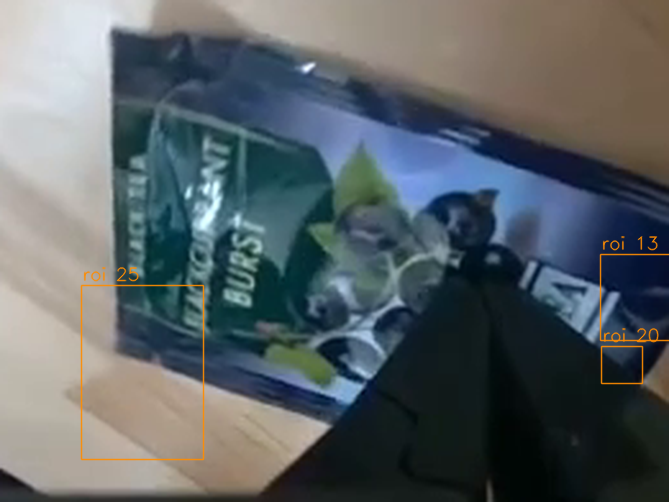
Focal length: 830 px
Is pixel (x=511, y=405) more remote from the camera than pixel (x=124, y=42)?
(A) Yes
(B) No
(B) No
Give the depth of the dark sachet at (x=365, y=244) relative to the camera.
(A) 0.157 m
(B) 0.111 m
(B) 0.111 m
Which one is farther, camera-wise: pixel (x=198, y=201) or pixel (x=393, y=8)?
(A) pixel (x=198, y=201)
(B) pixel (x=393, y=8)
(A) pixel (x=198, y=201)
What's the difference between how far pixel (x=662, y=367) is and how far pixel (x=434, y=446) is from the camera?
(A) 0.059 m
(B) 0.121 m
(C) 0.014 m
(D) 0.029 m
(A) 0.059 m
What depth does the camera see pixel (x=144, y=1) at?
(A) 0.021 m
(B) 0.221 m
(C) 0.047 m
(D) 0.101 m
(D) 0.101 m
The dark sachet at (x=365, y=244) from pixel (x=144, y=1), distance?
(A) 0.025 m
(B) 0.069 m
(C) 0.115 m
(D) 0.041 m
(D) 0.041 m
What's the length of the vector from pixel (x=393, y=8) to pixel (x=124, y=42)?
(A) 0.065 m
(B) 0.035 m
(B) 0.035 m
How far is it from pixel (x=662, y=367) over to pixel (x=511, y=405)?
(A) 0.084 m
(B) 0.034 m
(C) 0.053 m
(C) 0.053 m
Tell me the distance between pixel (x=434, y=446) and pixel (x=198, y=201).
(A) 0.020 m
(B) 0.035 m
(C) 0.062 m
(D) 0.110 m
(C) 0.062 m
